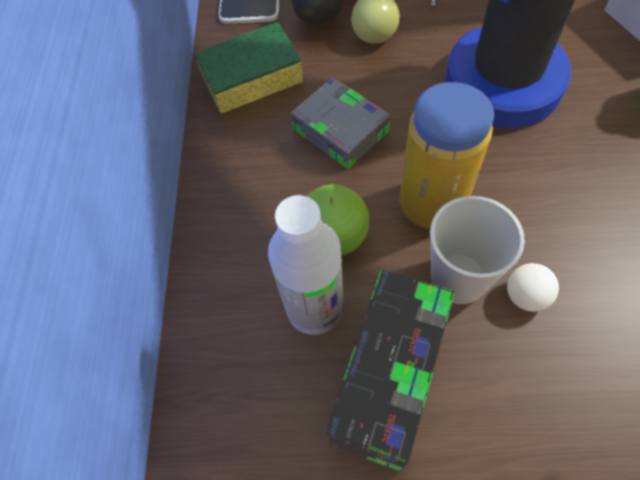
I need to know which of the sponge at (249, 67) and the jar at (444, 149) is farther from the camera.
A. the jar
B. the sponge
B
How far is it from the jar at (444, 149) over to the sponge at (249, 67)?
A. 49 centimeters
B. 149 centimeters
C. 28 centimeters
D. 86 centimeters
C
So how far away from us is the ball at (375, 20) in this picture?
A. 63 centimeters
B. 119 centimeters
A
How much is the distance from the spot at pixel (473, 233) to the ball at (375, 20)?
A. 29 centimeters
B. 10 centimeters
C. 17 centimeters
A
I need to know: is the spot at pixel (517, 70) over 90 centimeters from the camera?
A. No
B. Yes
A
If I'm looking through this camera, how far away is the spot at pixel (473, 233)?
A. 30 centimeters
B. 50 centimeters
B
